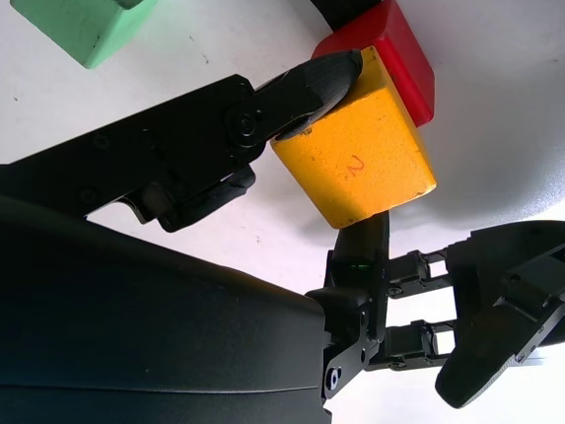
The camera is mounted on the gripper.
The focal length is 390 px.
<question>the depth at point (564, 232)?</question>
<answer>About 20.2 centimeters.</answer>
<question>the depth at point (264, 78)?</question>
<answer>About 24.5 centimeters.</answer>
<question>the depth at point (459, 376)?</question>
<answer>About 16.1 centimeters.</answer>
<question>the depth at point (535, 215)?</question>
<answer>About 26.9 centimeters.</answer>
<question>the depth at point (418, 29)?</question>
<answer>About 19.8 centimeters.</answer>
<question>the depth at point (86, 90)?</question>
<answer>About 29.4 centimeters.</answer>
